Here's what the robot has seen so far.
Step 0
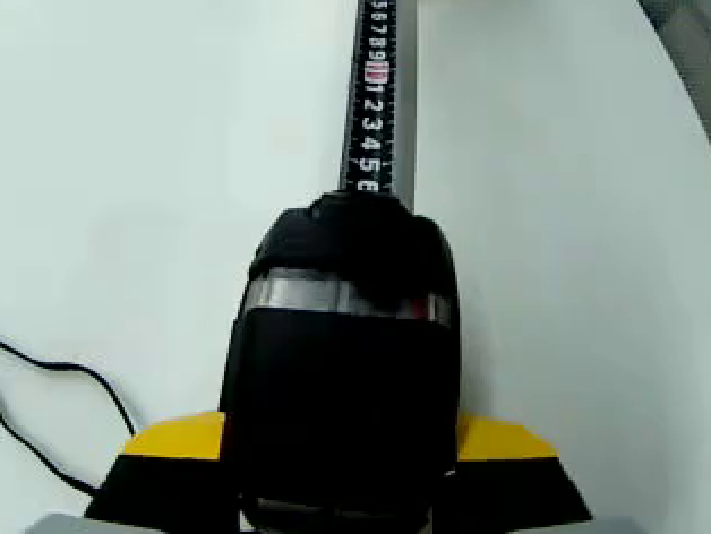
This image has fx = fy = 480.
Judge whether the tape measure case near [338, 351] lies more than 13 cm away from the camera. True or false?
false
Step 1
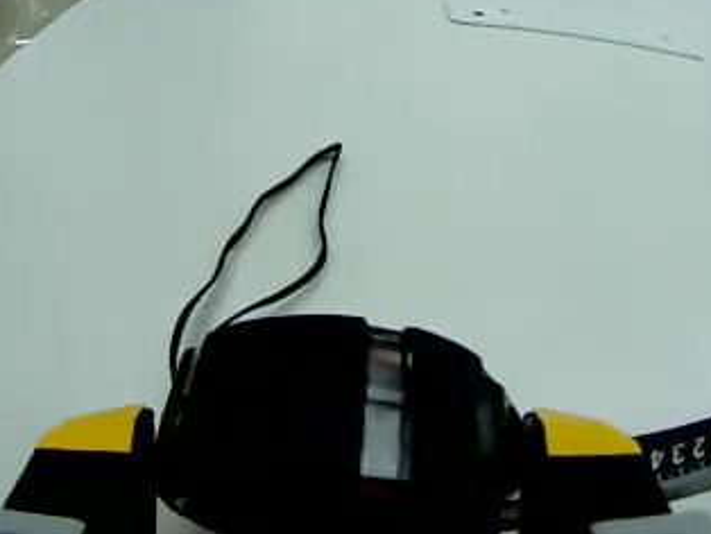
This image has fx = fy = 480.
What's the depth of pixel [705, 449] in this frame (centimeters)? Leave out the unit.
14.5
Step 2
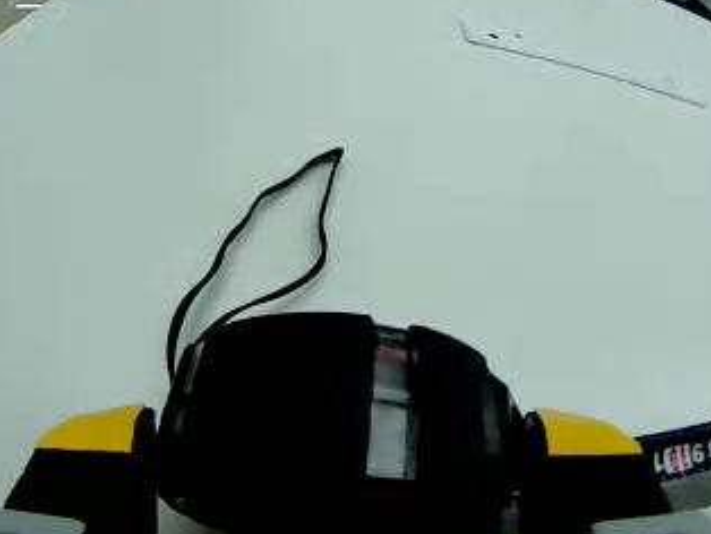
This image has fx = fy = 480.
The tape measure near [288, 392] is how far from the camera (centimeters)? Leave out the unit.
8.5
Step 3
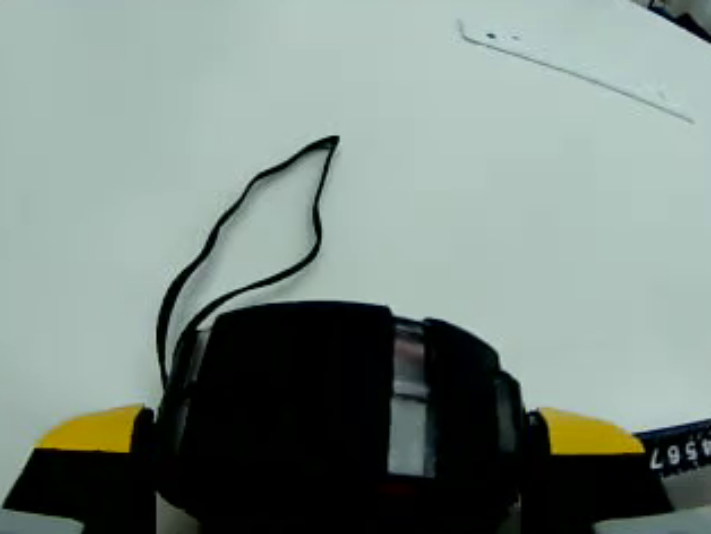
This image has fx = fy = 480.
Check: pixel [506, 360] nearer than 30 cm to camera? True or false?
true
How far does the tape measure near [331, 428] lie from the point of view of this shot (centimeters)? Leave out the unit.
8.2
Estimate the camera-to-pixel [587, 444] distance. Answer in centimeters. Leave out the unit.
9.1
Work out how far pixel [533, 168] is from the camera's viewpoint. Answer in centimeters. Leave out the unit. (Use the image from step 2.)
28.2
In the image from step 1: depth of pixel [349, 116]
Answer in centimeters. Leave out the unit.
28.6
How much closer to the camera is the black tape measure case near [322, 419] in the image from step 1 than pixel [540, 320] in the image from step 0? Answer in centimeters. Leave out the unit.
9.0
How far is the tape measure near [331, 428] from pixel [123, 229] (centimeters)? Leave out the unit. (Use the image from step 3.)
15.3
